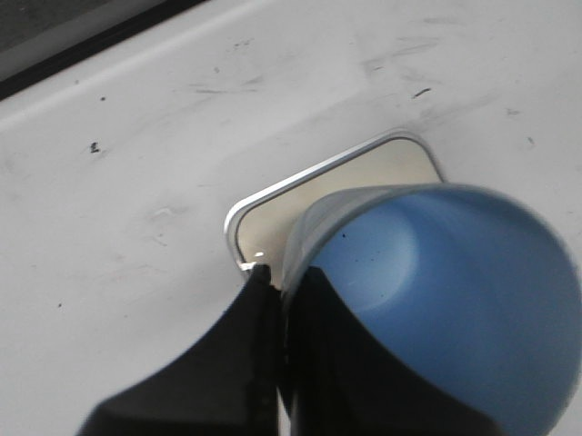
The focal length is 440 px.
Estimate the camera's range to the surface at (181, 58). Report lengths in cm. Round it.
About 33 cm

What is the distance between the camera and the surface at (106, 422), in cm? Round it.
About 5 cm

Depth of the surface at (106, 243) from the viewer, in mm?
About 311 mm

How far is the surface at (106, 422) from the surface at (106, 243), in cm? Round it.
About 28 cm

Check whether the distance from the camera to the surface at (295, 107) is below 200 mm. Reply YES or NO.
NO

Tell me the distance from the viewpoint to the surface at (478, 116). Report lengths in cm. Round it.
About 33 cm

